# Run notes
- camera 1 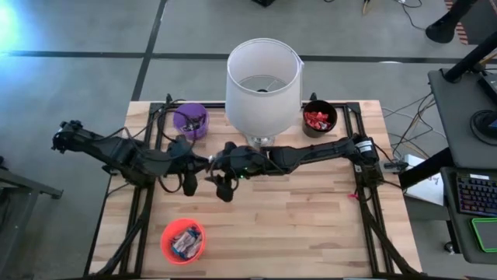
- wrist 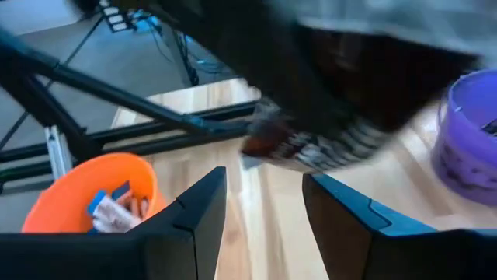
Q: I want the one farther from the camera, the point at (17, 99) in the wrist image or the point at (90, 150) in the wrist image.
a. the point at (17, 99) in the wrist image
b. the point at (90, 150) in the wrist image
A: b
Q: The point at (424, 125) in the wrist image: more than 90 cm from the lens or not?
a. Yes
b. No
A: b
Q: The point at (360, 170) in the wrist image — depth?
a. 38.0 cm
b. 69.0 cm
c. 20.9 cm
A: a
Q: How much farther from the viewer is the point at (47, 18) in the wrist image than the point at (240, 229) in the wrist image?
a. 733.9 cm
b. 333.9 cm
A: b
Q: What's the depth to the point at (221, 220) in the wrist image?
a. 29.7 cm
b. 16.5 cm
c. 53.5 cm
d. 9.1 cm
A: d
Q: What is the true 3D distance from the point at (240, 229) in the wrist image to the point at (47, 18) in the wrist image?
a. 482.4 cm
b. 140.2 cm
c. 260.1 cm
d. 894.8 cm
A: a
